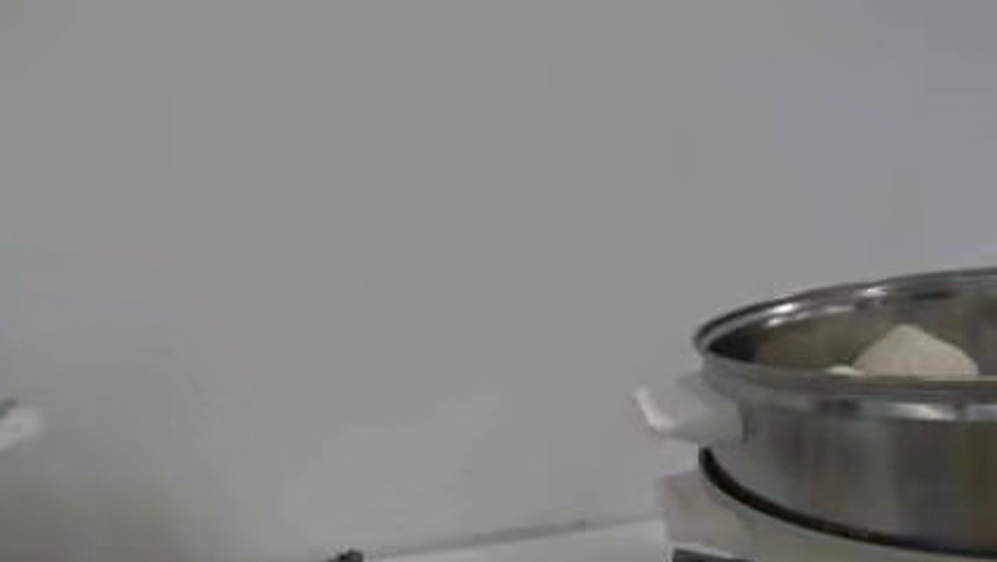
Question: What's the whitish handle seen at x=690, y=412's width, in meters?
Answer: Around 0.048 m, I'd say.

